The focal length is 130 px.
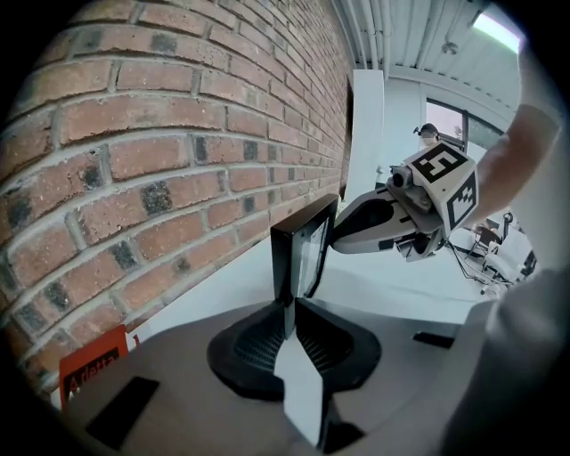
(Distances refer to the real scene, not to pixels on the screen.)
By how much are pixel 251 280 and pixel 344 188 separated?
1354 millimetres

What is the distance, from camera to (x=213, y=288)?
0.220 meters

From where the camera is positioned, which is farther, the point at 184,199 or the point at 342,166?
the point at 342,166

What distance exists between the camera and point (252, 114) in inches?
9.06

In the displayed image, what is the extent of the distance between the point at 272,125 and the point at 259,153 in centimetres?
9.1

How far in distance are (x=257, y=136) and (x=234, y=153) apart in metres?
0.080

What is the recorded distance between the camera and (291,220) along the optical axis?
0.320 feet

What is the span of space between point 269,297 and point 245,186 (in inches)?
8.94

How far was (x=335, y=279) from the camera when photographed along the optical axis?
0.253m

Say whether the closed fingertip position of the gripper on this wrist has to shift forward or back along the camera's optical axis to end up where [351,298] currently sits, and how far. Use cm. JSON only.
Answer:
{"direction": "forward", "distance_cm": 9.9}

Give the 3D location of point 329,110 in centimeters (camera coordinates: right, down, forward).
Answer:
(23.9, -66.4, 58.9)

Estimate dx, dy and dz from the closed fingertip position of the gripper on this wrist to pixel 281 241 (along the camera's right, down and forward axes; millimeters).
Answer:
(-11, -45, -22)

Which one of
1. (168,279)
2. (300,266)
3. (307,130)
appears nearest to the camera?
(300,266)

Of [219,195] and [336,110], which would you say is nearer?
[219,195]

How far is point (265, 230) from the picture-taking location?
0.384 m

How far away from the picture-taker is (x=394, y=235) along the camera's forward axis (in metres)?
0.126

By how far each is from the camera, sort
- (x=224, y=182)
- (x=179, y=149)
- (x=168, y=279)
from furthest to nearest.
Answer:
1. (x=224, y=182)
2. (x=168, y=279)
3. (x=179, y=149)

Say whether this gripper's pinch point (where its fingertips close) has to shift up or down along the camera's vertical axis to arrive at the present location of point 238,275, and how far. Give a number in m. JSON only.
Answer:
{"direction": "down", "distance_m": 0.039}

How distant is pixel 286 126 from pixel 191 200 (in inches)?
13.05

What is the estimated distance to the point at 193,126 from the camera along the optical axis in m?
0.149

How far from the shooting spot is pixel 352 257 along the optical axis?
31.3cm

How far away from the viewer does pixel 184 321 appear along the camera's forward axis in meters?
0.153

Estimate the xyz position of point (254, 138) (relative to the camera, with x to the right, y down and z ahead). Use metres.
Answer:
(-0.072, -0.200, 0.258)

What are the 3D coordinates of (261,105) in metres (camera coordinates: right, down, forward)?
(-0.059, -0.283, 0.239)

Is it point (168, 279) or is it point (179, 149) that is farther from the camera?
point (168, 279)

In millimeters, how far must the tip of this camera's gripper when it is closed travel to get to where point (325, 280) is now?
163

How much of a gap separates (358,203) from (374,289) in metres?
0.172
